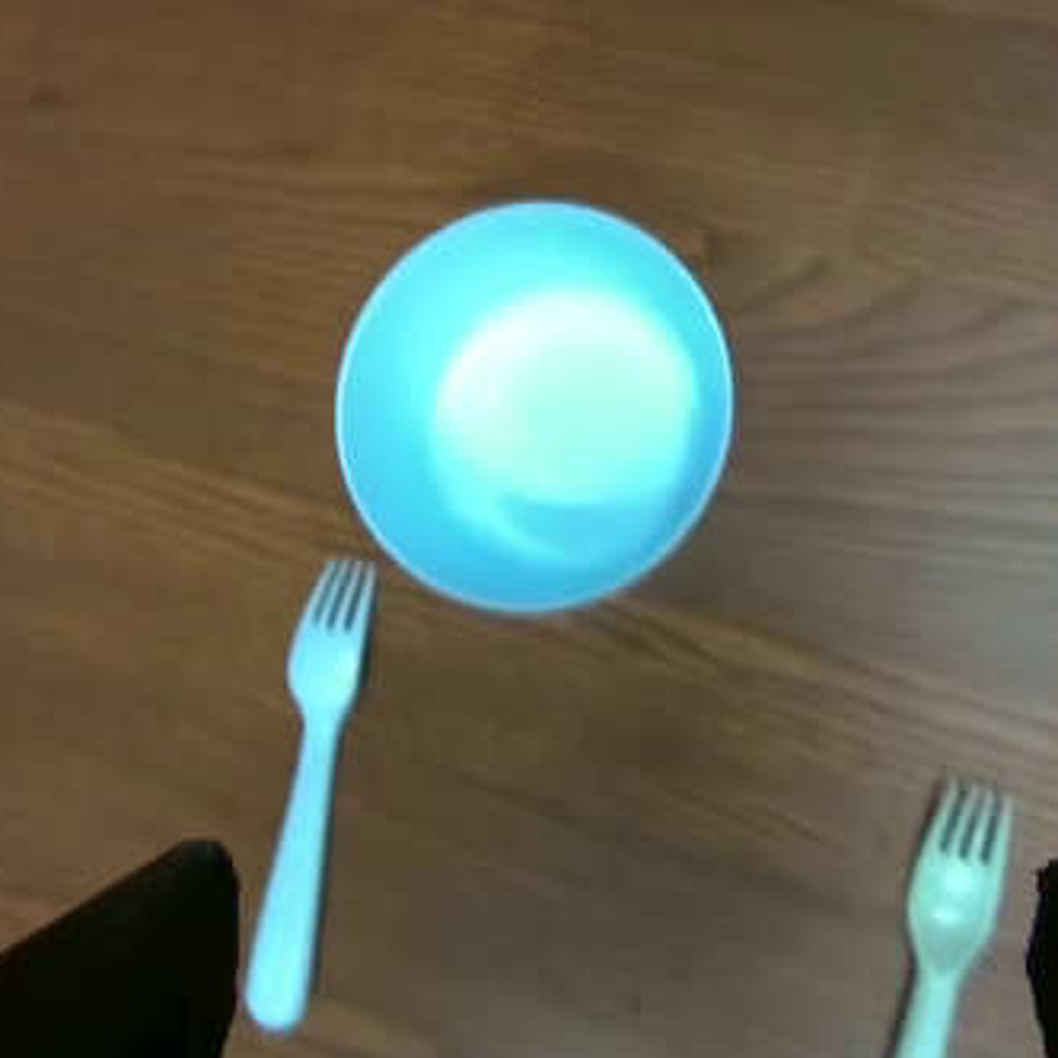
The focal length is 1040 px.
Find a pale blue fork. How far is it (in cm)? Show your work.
Position in the image: (326, 661)
Edge pixels: (266, 1026), (342, 558)
Size in the image = √((342 − 266)² + (1026 − 558)²) = 474 px
True size ≈ 15.9 cm
Depth = focal length × true size / size in the image = 1040 × 15.9 / 474 = 34.9 cm
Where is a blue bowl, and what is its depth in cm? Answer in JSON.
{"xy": [536, 364], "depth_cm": 34.9}
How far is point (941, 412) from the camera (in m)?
0.33
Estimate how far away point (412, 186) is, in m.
0.36
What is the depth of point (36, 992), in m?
0.07
